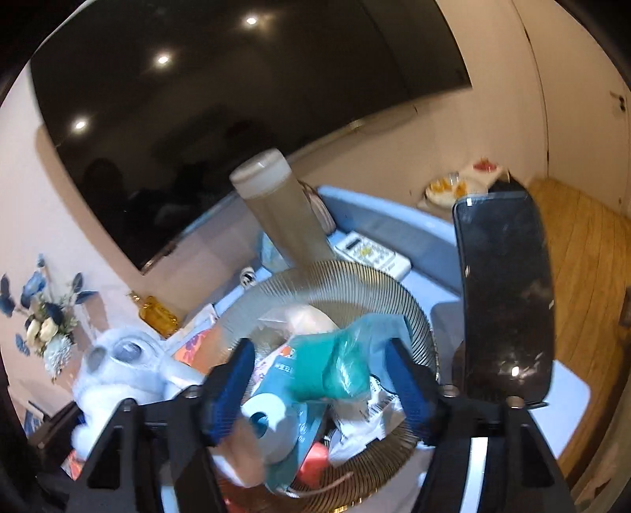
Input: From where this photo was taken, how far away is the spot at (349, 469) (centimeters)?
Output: Estimated at 15.1 cm.
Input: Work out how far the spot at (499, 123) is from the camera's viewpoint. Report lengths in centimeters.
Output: Maybe 72.6 cm.
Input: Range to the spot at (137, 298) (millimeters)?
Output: I'd say 389 mm.
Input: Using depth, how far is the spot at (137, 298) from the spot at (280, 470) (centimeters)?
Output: About 42.1 cm, straight-line.
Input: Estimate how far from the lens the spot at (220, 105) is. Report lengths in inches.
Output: Roughly 10.5 in.
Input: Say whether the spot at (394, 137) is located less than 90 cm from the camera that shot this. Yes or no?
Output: Yes.
